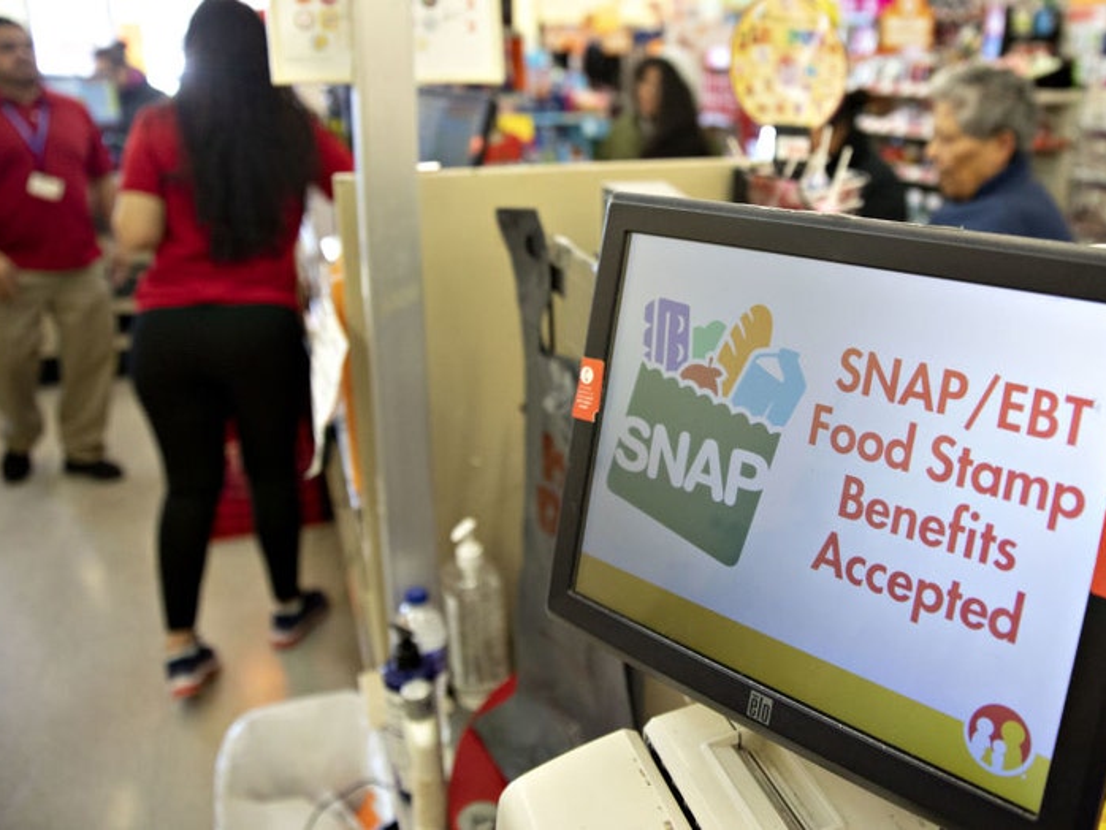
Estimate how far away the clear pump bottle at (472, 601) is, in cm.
177.1
